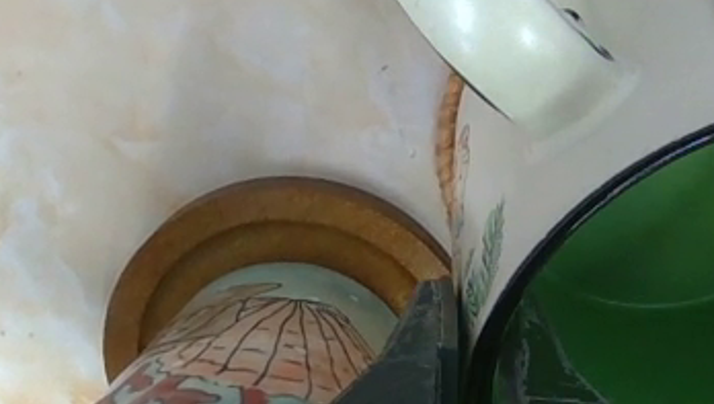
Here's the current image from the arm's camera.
<question>How far back from the lens is the point at 93,185, in cm? Round it.</question>
<answer>26 cm</answer>
<question>Quick one: depth of the point at 591,60, in cm? Round it.</question>
<answer>12 cm</answer>
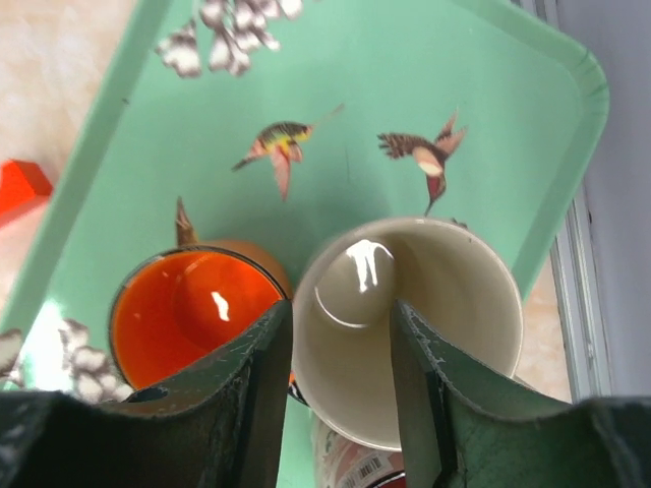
<question>How far back from the lens is the point at 33,137, in cm? Round it.</question>
<answer>29 cm</answer>
<question>Quick one: depth of the point at 340,375, in cm? Round it.</question>
<answer>20 cm</answer>
